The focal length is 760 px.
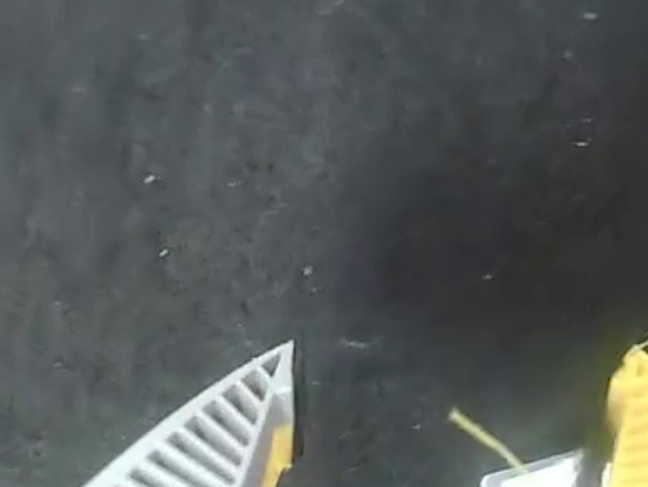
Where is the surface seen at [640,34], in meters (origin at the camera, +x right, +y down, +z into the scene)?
(0.054, -0.036, 0.128)

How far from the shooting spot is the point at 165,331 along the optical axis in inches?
5.92

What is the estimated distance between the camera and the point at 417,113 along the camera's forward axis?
5.28 inches

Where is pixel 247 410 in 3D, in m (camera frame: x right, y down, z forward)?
(-0.011, 0.024, 0.110)

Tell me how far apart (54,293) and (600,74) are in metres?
0.108

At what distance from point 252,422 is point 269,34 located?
0.066 metres

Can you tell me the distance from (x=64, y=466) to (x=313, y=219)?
0.075 m

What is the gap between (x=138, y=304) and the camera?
149 mm

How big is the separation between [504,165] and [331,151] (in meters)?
0.031

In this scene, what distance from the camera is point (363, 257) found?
14.3cm

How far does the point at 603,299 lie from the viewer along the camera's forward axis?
14.1 centimetres

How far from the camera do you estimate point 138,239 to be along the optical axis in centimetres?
14.5

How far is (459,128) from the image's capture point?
13.4 centimetres

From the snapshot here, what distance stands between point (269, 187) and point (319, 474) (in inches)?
2.40

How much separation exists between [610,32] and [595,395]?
68 millimetres

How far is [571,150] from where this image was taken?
0.134m

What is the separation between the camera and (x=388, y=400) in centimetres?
15.1

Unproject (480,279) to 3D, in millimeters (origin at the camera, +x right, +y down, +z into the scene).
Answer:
(30, 7, 142)
